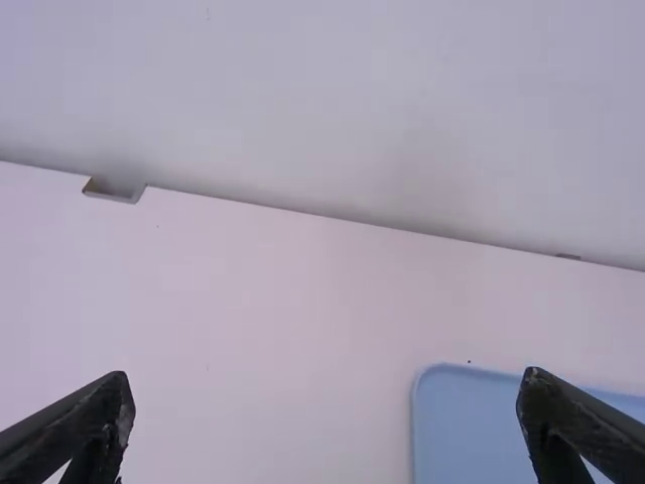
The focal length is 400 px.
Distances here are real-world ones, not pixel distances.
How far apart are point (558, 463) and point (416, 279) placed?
0.367 m

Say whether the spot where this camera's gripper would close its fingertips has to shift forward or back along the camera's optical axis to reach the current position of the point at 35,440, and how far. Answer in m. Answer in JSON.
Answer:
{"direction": "back", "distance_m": 0.030}

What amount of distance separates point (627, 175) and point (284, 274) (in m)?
0.378

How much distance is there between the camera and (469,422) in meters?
0.347

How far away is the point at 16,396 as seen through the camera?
0.310 meters

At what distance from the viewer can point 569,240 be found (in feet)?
1.628

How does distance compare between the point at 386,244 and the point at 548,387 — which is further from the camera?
the point at 386,244

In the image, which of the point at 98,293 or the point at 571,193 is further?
the point at 571,193

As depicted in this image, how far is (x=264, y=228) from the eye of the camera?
0.459 meters

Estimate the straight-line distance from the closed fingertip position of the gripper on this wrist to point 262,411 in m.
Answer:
0.262

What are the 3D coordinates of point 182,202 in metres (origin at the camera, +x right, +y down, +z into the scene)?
(-0.166, -0.053, 0.467)

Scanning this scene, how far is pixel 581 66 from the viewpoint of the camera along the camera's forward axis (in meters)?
0.336

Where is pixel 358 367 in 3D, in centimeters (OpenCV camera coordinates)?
(3.2, 11.2, 36.8)

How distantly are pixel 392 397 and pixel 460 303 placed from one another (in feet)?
0.453

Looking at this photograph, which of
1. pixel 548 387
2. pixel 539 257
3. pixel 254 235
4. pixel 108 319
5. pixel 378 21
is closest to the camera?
pixel 548 387

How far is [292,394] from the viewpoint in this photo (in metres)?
0.343

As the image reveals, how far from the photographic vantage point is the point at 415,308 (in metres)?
0.419

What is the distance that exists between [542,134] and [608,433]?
1.290ft

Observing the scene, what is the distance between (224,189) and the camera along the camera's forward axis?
1.616 ft

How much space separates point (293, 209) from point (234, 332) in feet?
0.631

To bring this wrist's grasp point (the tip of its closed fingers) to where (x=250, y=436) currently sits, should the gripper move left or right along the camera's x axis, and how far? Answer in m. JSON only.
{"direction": "left", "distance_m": 0.060}

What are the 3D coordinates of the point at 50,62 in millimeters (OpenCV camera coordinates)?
(-271, -184, 389)

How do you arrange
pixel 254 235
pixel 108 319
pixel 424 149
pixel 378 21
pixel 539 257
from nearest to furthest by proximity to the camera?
pixel 378 21 < pixel 108 319 < pixel 424 149 < pixel 254 235 < pixel 539 257

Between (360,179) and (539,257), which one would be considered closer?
(360,179)

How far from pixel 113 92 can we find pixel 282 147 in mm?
183

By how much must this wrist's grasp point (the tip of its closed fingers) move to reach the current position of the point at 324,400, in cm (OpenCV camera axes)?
(0.0, 9.9, 24.9)

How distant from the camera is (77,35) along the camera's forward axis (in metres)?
0.366
